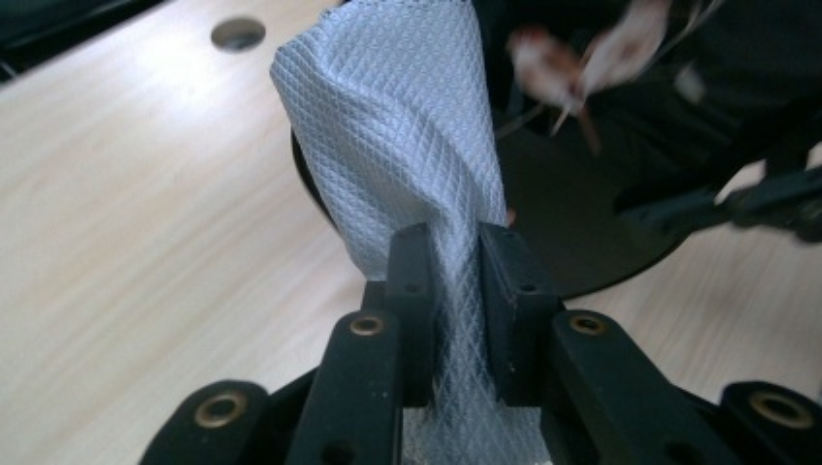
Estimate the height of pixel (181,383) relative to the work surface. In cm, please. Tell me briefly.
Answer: Pixel (181,383) is 0.0 cm above the work surface.
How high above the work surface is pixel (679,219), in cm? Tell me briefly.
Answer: Relative to the work surface, the height of pixel (679,219) is 10.7 cm.
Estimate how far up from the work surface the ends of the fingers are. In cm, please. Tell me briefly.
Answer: The tool tip's height over the work surface is 16.0 cm.
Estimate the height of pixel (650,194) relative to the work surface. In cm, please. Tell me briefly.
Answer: Relative to the work surface, the height of pixel (650,194) is 10.6 cm.
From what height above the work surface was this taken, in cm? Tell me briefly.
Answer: The camera is 26.4 cm above the work surface.
